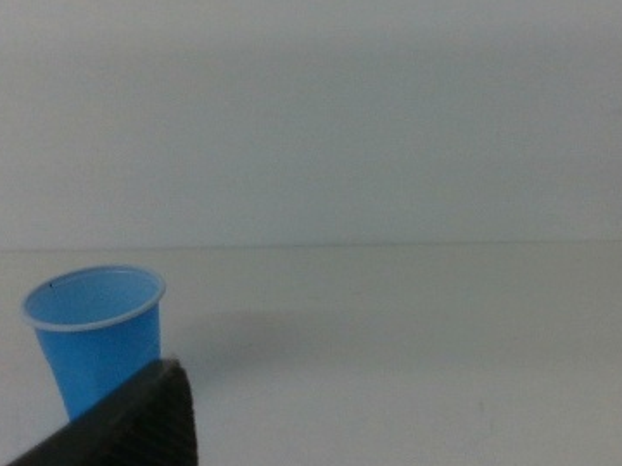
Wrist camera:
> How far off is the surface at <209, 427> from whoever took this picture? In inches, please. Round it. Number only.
18
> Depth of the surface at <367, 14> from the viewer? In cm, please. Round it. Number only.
58
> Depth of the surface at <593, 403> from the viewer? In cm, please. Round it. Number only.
44
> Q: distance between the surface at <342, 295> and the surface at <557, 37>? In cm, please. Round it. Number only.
26
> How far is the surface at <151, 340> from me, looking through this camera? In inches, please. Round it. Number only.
17
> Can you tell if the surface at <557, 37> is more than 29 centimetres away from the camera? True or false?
true
